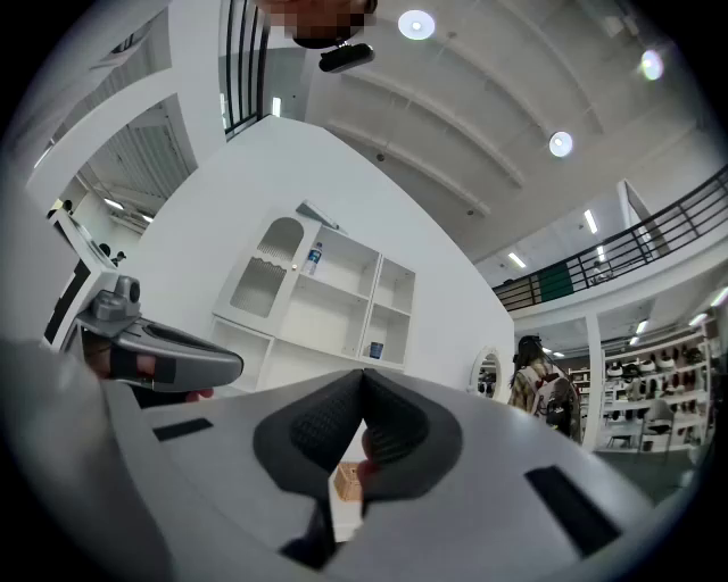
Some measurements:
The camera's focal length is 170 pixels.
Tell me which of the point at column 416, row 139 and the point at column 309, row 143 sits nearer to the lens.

point at column 309, row 143

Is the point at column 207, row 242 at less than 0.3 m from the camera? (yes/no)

no

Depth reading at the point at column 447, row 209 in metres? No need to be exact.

4.7

